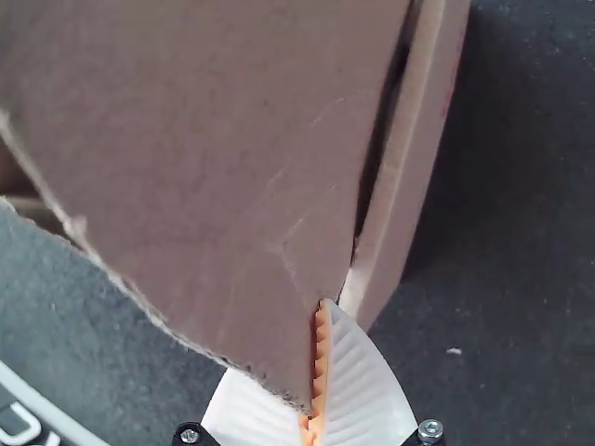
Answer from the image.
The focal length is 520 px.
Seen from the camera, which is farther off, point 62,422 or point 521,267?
Point 62,422, it's more distant.
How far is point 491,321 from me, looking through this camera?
It's about 20.5 cm away.
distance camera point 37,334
Point 37,334 sits about 31.2 cm away.
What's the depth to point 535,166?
Depth: 18.9 cm.
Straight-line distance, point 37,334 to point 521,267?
It comes to 30.9 cm.
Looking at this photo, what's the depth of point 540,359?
Roughly 19.9 cm.
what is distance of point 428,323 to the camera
Somewhere near 21.6 cm.
